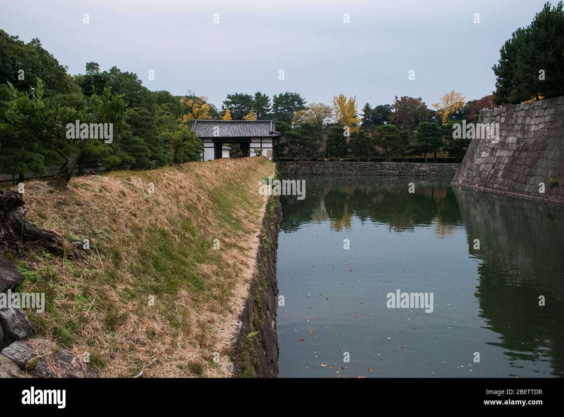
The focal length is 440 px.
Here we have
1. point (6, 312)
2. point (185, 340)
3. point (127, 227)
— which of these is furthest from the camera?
point (127, 227)

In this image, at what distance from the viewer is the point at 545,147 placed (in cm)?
2605

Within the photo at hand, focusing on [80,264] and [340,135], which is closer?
[80,264]

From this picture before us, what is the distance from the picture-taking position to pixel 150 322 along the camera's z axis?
4.37m

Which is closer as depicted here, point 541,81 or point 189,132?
point 189,132

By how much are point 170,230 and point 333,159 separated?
5057 centimetres

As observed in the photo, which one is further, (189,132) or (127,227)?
(189,132)

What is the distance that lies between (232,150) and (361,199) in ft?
97.4

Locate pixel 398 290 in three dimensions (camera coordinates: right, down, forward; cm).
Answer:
(260, 184, 993)

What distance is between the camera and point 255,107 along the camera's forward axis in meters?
70.0

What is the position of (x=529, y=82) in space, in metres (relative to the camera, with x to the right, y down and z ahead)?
(16.13, -8.17, 28.88)

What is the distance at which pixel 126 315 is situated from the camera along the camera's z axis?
4.25 m

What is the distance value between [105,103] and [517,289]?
9.34 meters

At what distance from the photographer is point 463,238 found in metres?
16.0

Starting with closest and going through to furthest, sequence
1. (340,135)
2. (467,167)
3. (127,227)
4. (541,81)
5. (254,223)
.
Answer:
(127,227) → (254,223) → (541,81) → (467,167) → (340,135)

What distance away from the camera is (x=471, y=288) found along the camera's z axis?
1020cm

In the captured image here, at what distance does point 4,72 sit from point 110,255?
12.0 m

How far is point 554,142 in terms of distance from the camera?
82.8 feet

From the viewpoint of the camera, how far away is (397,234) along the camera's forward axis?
16531 mm

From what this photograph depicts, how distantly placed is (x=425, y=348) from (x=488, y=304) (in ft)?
9.20

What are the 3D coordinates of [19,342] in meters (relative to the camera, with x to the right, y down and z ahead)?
(-1.84, 0.94, 3.10)

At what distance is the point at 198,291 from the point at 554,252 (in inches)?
478

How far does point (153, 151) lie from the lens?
21859 mm
